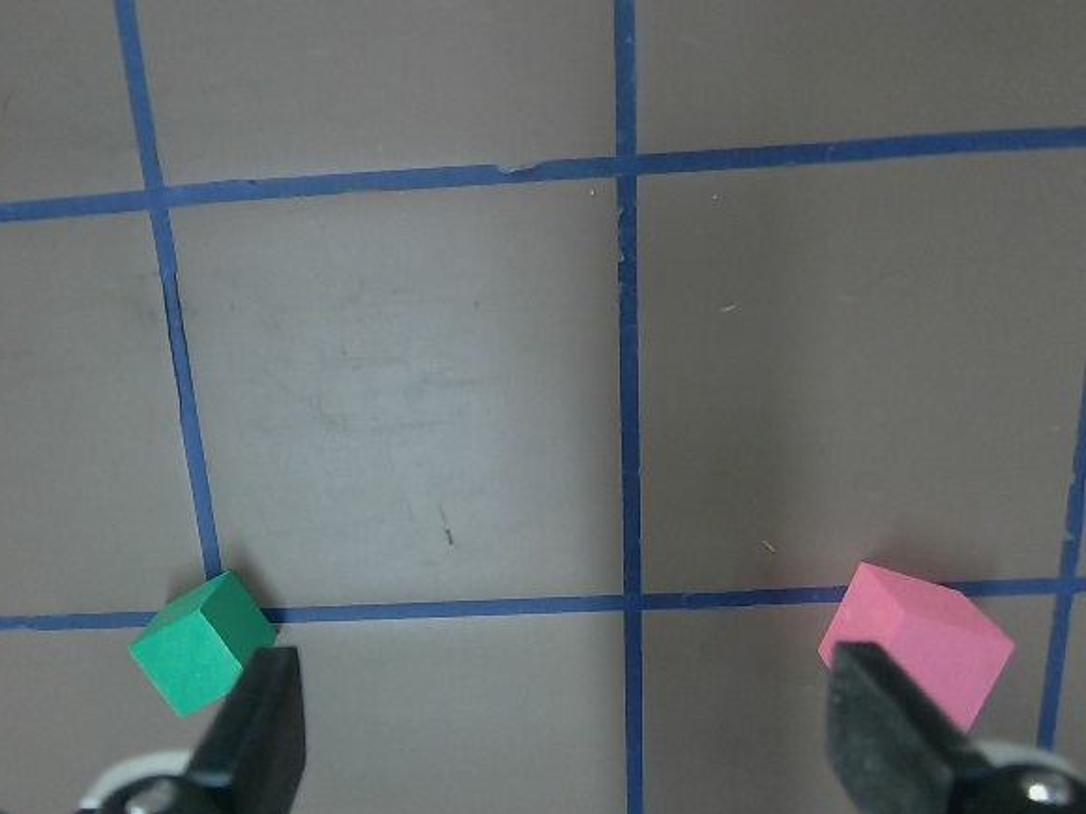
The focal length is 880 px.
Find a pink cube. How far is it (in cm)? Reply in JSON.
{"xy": [929, 627], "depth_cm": 42.8}
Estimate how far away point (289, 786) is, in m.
0.14
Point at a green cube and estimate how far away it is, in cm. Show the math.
Location: (197, 644)
Edges: (154, 682), (257, 604)
Apparent size = √((257 − 154)² + (682 − 604)²) = 129 px
True size ≈ 6.7 cm
Depth = focal length × true size / apparent size = 880 × 6.7 / 129 = 45.7 cm
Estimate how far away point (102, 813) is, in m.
0.10
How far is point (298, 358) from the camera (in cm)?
46.8
